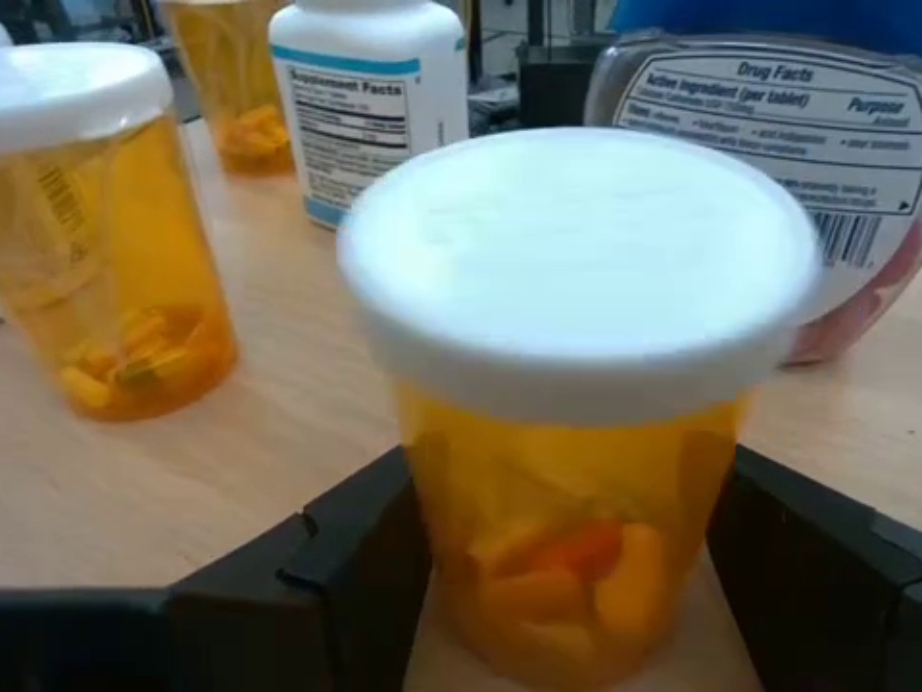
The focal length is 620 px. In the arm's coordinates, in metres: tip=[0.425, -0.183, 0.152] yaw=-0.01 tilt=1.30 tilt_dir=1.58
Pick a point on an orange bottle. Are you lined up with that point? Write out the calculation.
Orange bottle: pixel (577, 393)
Where the gripper would land if it went straight down: (575, 455)
Offset right in the picture ≈ -0.004 m
Offset up in the picture ≈ -0.039 m (as if seen from straight overhead; perspective puts the point's pixel above the landing spot)
Picture right, in the arm's axes = (cos(yaw), sin(yaw)) = (cos(-0.01), sin(-0.01)) = (1.000, -0.010)
Picture up, in the arm's axes = (-sin(yaw), cos(yaw)) = (0.010, 1.000)
Move = offset right * picture right + offset up * picture up = -0.004 * (1.000, -0.010) + (-0.039) * (0.010, 1.000) = (-0.004, -0.039) m
Target = tip + move = (0.425, -0.183) + (-0.004, -0.039) = (0.421, -0.222) m
Distance to move = sqrt((-0.004)^2 + (-0.039)^2) = 0.039 m
Lined up (within 0.02 m)? 0.039 >= 0.02, so no
